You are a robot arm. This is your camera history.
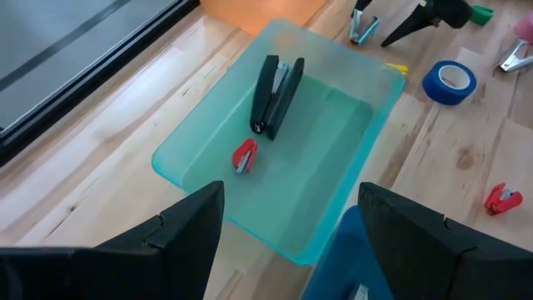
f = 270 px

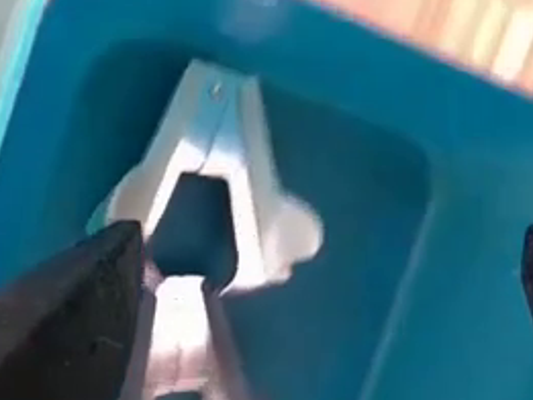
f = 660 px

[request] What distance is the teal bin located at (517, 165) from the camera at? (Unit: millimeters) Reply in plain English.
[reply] The distance between the lens and the teal bin located at (517, 165) is 168mm.
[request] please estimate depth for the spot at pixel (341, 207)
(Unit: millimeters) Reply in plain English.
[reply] The scene depth at the spot at pixel (341, 207) is 194mm.
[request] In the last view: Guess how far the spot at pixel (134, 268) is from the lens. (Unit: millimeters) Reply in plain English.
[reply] The camera sees the spot at pixel (134, 268) at a depth of 103mm.
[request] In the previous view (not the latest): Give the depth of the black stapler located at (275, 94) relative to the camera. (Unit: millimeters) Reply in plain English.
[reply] Seen from the camera, the black stapler located at (275, 94) lies at a depth of 355mm.
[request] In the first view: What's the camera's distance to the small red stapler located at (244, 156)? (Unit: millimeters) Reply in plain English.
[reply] The photo places the small red stapler located at (244, 156) at a depth of 326mm.
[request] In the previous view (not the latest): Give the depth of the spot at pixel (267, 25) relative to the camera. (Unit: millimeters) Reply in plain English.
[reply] By my estimate, the spot at pixel (267, 25) is 357mm from the camera.
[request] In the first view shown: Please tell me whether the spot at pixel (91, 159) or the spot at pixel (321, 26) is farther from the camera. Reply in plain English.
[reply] Of the spot at pixel (91, 159) and the spot at pixel (321, 26), the more remote from the camera is the spot at pixel (321, 26).
